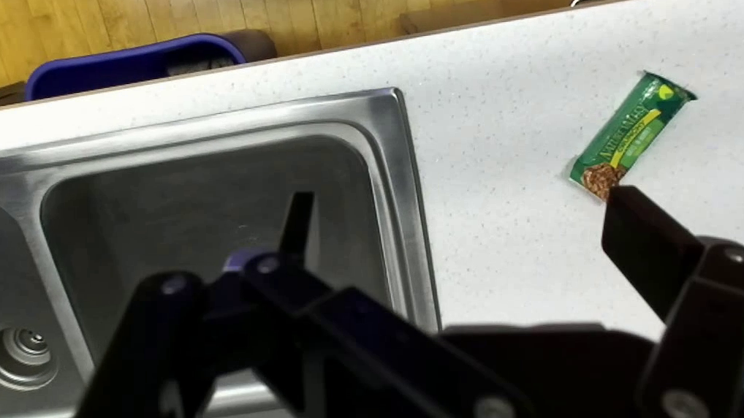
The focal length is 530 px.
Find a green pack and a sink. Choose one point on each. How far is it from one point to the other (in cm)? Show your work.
Green pack: at (632, 137), depth ≈ 51.4 cm
Sink: at (403, 205), depth ≈ 55.7 cm
Difference in the image plane ≈ 22.8 cm
Depth difference = 55.7 − 51.4 = 4.3 cm
Straight-line distance = √(difference in the image plane² + depth difference²) = √(22.8² + 4.3²) = 23.2 cm
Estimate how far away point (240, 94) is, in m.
0.526
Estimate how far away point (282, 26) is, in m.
1.365
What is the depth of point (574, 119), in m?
0.530
